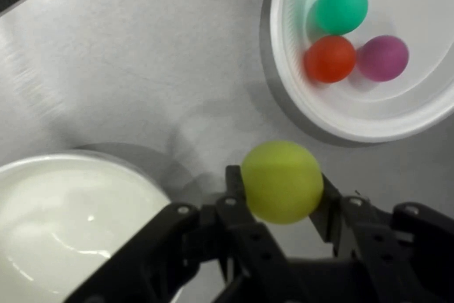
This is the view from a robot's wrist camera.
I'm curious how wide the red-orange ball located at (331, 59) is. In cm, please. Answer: 4.2 cm
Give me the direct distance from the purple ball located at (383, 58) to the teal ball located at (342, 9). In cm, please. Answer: 5.5 cm
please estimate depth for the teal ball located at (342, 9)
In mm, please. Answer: 245 mm
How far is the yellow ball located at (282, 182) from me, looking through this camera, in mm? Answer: 146 mm
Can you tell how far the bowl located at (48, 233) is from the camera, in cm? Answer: 29.0 cm
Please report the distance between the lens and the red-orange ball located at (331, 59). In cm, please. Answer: 25.4 cm
